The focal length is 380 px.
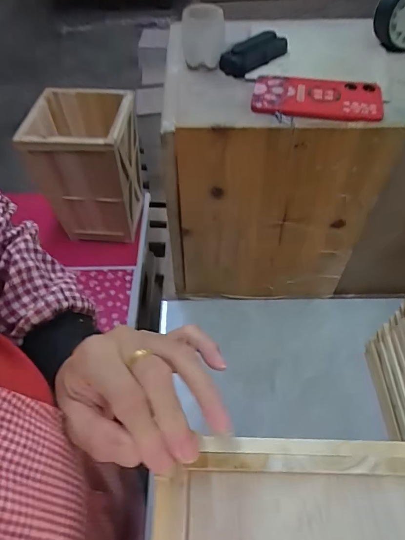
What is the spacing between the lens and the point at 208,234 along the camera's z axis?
0.61 metres

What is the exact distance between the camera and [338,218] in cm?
57.2

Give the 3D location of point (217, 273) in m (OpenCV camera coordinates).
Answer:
(0.027, 0.006, 0.671)

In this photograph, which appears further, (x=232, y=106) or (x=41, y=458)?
(x=232, y=106)

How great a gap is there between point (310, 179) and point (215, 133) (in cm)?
15.0

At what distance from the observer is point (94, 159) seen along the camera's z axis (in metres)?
0.92

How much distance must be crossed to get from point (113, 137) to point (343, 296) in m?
0.62

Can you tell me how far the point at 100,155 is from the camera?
2.988 feet

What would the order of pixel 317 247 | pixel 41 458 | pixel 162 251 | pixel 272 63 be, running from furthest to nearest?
pixel 162 251 → pixel 317 247 → pixel 272 63 → pixel 41 458

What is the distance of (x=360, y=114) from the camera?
0.47 m

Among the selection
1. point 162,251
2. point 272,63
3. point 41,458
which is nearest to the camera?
point 41,458

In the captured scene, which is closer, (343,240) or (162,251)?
(343,240)

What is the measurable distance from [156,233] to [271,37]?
1153 mm

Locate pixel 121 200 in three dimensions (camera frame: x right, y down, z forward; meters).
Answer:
(-0.224, -0.190, 1.041)

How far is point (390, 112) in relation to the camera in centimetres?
49.4

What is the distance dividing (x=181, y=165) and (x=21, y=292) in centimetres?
27.4

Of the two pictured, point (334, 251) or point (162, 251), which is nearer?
point (334, 251)

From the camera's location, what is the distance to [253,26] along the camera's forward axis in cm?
65.9

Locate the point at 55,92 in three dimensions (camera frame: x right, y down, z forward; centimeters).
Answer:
(-40.4, -48.8, 103.8)

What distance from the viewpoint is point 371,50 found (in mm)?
600

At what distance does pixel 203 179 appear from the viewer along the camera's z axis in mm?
516

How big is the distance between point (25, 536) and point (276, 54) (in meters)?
0.62

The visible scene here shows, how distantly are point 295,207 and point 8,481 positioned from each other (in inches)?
18.81
